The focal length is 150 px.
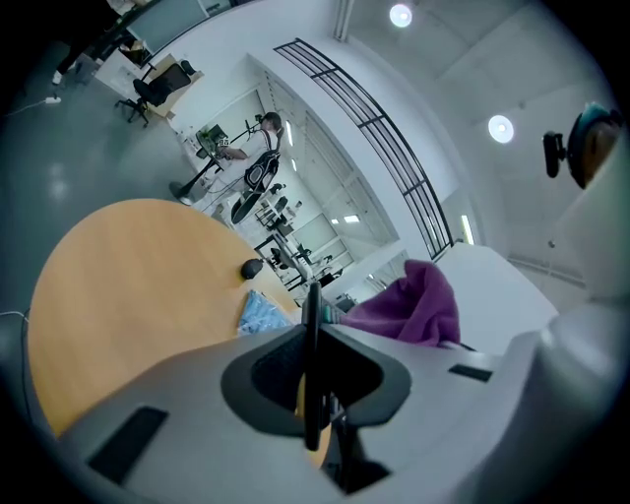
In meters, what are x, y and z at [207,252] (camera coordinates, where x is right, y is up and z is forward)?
(-0.370, -0.005, 0.461)

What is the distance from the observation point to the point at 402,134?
2.185m

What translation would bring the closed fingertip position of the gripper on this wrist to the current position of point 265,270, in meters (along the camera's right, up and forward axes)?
(-0.273, -0.055, 0.702)

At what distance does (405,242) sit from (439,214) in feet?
4.026

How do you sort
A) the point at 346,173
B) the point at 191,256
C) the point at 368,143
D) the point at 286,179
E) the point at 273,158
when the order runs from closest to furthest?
1. the point at 191,256
2. the point at 273,158
3. the point at 368,143
4. the point at 346,173
5. the point at 286,179

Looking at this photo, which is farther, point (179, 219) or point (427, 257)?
point (427, 257)

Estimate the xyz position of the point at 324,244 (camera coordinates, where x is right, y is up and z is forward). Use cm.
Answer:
(44.7, 24.1, 550.8)

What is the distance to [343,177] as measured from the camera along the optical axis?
3.346 m

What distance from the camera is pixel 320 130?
269.4cm

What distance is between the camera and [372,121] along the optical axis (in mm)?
2181

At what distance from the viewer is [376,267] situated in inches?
98.33

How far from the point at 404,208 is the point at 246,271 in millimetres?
2714

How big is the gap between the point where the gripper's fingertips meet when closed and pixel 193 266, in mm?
442

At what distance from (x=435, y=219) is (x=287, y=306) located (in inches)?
135.01

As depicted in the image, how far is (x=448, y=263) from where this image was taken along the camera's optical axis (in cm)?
229.7

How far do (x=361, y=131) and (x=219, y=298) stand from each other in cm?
308.5

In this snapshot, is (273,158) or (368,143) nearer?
(273,158)

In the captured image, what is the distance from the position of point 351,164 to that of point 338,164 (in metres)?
1.016

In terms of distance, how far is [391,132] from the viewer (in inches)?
88.13

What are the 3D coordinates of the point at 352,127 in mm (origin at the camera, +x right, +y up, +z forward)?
(692, 2112, 2059)

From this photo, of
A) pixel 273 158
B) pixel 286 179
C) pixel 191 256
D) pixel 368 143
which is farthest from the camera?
pixel 286 179

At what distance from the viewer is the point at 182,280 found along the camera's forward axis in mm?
308

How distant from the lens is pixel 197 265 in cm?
38.6

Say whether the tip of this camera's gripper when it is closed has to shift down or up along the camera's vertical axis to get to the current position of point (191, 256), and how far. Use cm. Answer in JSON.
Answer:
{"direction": "up", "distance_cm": 3.7}

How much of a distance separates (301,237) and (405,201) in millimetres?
3724

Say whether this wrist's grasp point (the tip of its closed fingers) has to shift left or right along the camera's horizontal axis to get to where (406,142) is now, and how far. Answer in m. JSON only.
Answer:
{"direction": "right", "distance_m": 1.814}

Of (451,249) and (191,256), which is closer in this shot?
(191,256)
